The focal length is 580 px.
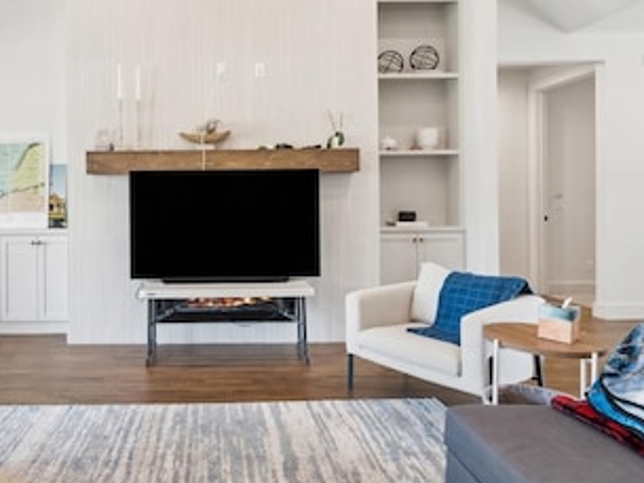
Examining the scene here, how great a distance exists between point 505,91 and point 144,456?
233 inches

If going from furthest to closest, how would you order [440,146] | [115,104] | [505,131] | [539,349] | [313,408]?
[505,131] > [440,146] > [115,104] > [313,408] > [539,349]

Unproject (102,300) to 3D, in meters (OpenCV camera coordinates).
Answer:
(-1.70, 0.45, 4.30)

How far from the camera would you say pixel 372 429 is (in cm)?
303

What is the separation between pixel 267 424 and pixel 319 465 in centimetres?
49

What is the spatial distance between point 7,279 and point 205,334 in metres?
1.73

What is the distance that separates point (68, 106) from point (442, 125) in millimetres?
3189

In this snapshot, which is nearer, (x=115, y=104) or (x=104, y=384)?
(x=104, y=384)

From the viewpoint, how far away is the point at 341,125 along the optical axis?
15.0 feet

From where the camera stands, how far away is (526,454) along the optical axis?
174 cm

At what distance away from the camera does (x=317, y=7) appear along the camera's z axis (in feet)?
14.6

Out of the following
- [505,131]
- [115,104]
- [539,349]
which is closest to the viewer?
[539,349]

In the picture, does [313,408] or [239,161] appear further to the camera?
[239,161]

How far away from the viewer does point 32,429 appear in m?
2.79

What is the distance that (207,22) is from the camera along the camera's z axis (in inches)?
169

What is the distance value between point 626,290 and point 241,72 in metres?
3.97

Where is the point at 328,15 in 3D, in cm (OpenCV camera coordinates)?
(3, -174, 446)

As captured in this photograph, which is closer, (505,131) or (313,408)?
(313,408)

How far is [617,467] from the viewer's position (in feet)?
5.54

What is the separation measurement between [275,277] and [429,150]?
5.65 ft

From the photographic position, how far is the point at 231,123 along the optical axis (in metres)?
4.40

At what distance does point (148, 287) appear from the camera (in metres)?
4.07

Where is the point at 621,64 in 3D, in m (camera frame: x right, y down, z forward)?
(2.63, -1.62, 5.71)
